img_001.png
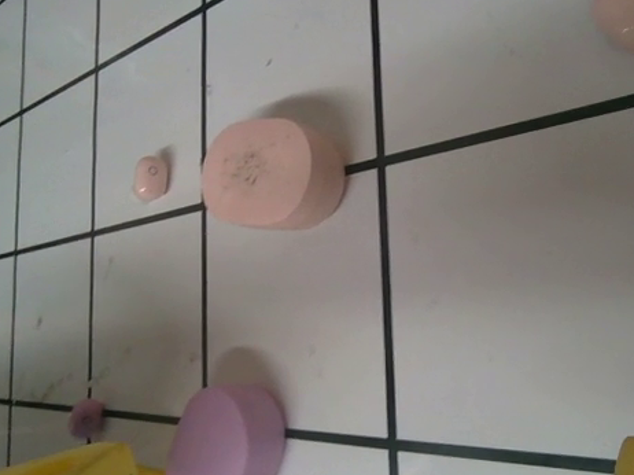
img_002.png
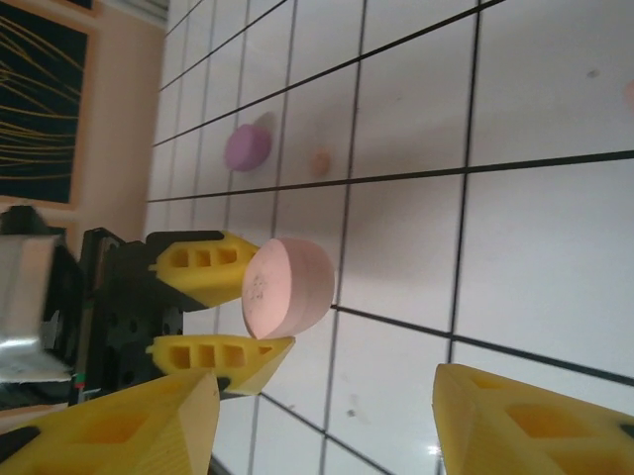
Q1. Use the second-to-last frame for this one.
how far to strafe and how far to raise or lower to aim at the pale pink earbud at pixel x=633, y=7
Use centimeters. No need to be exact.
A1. Right: 7 cm, up: 7 cm.

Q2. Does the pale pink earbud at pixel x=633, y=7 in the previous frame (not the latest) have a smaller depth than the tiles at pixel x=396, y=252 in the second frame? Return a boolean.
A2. True

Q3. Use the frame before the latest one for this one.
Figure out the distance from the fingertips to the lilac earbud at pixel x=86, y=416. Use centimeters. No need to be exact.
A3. 24 cm.

